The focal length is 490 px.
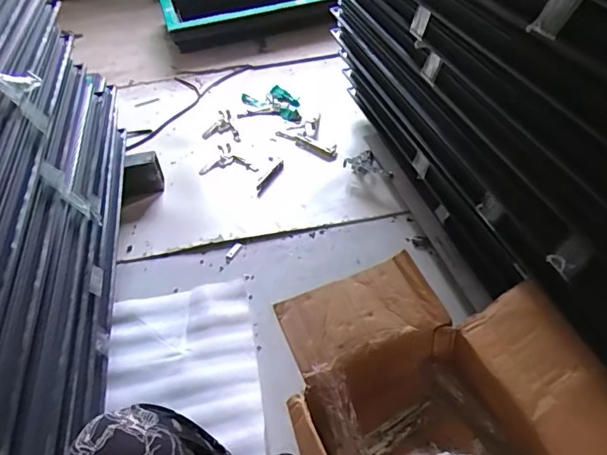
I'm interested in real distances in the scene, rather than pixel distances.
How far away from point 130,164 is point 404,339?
86.7cm

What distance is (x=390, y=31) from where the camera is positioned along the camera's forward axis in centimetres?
106.9

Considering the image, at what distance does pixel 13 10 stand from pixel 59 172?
11.47 inches

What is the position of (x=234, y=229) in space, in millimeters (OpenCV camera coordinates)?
(-170, 5, 1205)

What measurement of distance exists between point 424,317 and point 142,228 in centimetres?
77.2

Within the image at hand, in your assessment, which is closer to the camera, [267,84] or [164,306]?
[164,306]

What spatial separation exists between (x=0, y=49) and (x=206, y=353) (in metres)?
0.63

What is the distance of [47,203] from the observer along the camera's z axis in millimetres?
764

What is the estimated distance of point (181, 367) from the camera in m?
0.94

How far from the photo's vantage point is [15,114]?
73.5 centimetres

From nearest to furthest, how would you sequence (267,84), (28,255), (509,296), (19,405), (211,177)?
(19,405) < (28,255) < (509,296) < (211,177) < (267,84)

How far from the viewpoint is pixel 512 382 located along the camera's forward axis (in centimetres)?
73.9

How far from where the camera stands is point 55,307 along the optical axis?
2.225ft

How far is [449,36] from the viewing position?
0.84m

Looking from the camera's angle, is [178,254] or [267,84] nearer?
[178,254]

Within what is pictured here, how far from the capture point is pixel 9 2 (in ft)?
2.73

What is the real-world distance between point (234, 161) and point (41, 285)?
81.1cm

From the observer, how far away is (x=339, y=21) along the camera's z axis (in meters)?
1.34

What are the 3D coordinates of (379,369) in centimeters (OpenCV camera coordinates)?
(12.4, 23.4, 80.1)

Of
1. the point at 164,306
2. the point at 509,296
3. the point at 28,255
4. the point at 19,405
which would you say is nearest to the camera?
the point at 19,405

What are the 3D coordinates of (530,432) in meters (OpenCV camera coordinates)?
(0.324, 0.292, 0.693)

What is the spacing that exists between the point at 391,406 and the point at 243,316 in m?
0.36

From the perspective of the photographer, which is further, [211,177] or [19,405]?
[211,177]
